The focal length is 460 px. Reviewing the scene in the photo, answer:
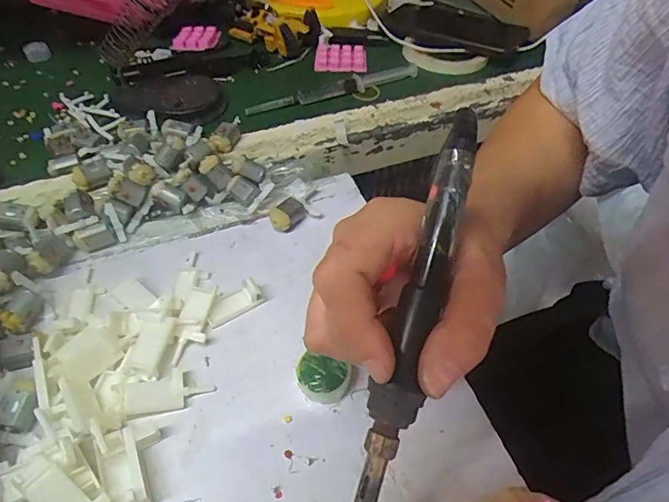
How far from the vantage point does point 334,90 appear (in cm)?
49.4

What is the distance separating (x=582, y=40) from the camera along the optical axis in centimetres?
30.6

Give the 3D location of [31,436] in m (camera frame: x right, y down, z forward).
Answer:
(-0.179, 0.110, 0.270)

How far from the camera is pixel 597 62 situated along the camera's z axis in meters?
0.291

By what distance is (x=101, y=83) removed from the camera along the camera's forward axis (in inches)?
19.85

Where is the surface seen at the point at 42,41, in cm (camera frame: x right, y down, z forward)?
(-34.0, -24.3, 53.6)

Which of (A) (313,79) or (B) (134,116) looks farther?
(A) (313,79)

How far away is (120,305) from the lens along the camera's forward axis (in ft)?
1.061

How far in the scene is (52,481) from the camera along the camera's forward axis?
0.758 ft

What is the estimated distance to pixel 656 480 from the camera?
233 millimetres

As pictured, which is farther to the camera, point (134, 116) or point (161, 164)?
point (134, 116)

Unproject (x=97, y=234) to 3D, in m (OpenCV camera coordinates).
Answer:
(-0.183, -0.013, 0.355)

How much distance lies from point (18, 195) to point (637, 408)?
481mm

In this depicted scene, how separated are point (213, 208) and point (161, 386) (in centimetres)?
16.0

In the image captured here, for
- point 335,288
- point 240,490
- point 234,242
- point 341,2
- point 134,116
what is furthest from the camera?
point 341,2

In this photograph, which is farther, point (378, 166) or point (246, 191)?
point (378, 166)

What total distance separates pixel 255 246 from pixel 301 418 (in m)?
0.142

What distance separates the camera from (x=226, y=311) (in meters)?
0.324

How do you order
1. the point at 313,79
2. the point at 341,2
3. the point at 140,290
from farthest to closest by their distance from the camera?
the point at 341,2 → the point at 313,79 → the point at 140,290

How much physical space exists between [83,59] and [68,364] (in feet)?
1.340

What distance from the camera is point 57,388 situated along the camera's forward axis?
27.4cm

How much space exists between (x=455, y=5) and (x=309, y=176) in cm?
39.5

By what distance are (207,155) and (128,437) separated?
0.227m
